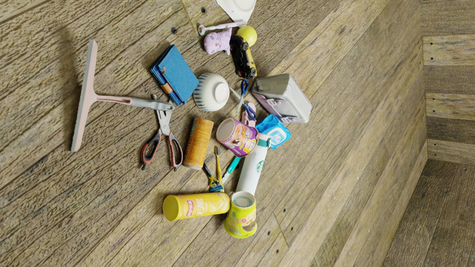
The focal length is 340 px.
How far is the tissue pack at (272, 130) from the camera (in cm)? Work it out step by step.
Opposite edges: (264, 118), (283, 143)
Physical size parallel to the image plane: about 11.2 cm
Apparent size = sqrt((283 - 264)^2 + (143 - 118)^2) = 31 px
Distance from the camera = focal length * physical size / apparent size = 340 * 11.2 / 31 = 122.8 cm
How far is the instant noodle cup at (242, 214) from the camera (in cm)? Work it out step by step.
Opposite edges: (240, 191), (240, 238)
Physical size parallel to the image plane: about 15.4 cm
Apparent size = 238 - 191 = 47 px
Distance from the camera = focal length * physical size / apparent size = 340 * 15.4 / 47 = 111.4 cm
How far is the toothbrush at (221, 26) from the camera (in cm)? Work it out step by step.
Opposite edges: (198, 32), (245, 21)
Physical size parallel to the image plane: about 14.5 cm
Apparent size = sqrt((245 - 198)^2 + (32 - 21)^2) = 48 px
Distance from the camera = focal length * physical size / apparent size = 340 * 14.5 / 48 = 102.7 cm
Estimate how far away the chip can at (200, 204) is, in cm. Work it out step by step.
Opposite edges: (162, 208), (229, 204)
Physical size parallel to the image plane: about 20.1 cm
Apparent size = sqrt((229 - 162)^2 + (208 - 204)^2) = 67 px
Distance from the camera = focal length * physical size / apparent size = 340 * 20.1 / 67 = 102.0 cm
